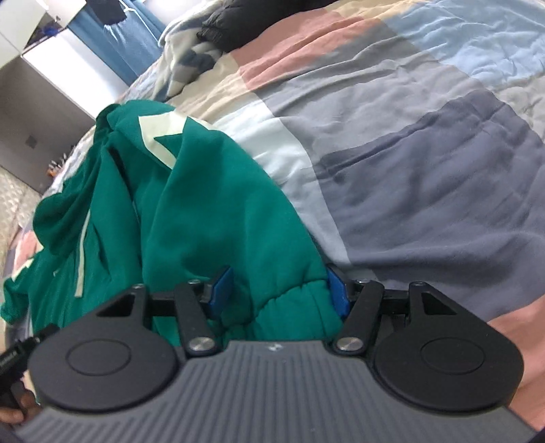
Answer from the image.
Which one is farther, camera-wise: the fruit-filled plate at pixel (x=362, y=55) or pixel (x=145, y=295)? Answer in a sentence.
No fruit-filled plate in view, so I can't say.
Given pixel (x=190, y=311) and the patchwork quilt at pixel (x=408, y=136), return the one farther from the camera. Answer in a sentence.
That would be the patchwork quilt at pixel (x=408, y=136).
